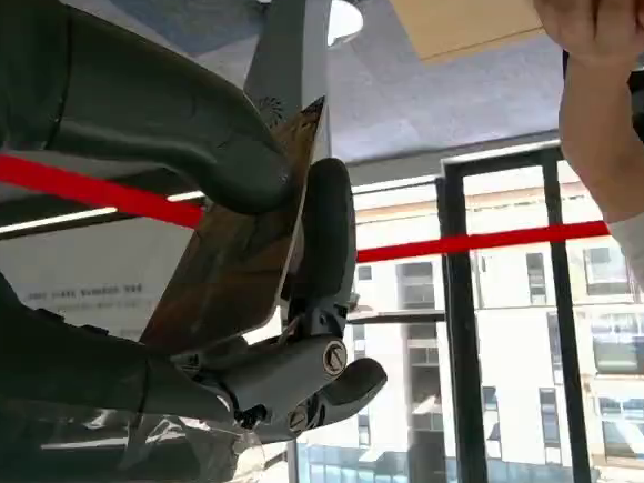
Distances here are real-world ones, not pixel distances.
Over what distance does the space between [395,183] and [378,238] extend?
0.461 m

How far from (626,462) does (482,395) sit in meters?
0.876

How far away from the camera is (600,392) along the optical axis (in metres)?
3.022

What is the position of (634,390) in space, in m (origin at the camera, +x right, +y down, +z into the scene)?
(1.876, 0.897, 2.947)

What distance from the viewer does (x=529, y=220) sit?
3162 mm

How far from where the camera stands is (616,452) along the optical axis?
2968 millimetres

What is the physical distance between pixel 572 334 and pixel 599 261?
0.483 metres

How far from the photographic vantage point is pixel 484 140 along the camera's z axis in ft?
10.085

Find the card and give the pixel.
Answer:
(242, 248)

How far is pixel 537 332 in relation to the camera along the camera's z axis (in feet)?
10.299

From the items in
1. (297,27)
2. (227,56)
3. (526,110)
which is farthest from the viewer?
(526,110)

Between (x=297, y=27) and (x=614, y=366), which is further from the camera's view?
(x=614, y=366)

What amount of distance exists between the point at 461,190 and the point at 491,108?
0.848m

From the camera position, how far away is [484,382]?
326.7 centimetres

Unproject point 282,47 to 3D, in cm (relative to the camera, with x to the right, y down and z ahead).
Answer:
(-10.4, -50.7, 125.8)

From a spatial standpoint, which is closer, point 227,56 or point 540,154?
point 227,56

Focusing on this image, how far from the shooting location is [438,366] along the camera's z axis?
340.1 centimetres

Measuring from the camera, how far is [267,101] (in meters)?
1.269
